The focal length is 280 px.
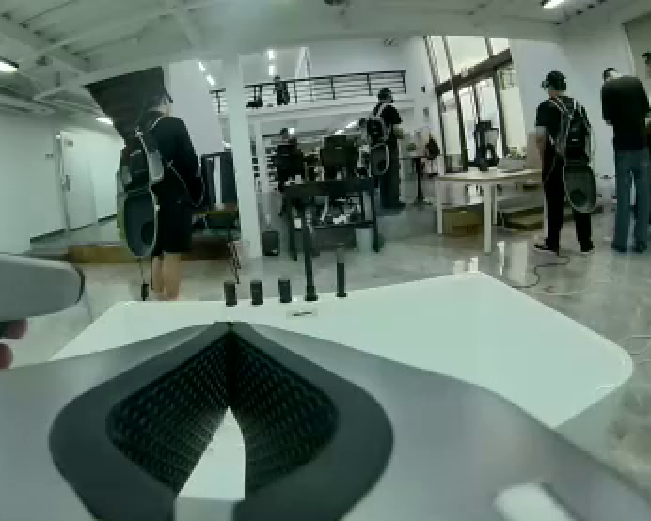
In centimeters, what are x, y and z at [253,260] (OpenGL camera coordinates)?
(-85.3, -1.7, -338.3)

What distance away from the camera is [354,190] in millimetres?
3195

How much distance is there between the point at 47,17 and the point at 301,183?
329.3 cm

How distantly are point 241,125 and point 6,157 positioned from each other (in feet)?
12.377

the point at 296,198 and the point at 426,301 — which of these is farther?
the point at 296,198

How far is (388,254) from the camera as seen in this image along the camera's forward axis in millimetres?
3348

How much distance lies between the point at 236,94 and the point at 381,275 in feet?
8.735

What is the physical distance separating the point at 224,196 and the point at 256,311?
3.042 m

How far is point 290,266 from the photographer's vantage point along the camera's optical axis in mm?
3147

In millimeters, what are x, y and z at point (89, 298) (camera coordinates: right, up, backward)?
(-2285, -512, -2265)

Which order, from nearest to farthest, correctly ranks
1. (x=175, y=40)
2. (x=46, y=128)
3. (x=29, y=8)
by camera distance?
(x=29, y=8), (x=175, y=40), (x=46, y=128)

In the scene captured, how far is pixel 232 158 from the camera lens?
11.512ft

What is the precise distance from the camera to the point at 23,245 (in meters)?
2.929

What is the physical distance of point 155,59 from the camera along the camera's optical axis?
251.7 cm

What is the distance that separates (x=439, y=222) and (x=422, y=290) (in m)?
2.995

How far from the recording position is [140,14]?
5.604 feet

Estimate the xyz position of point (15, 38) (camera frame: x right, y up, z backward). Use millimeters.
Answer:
(-2859, 2022, -1095)

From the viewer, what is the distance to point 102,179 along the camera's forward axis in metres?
4.579

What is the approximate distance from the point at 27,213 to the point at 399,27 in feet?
20.748

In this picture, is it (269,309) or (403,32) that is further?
(403,32)

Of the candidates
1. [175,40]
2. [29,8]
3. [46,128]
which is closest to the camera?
[29,8]

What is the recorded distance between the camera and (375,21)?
292.4 cm
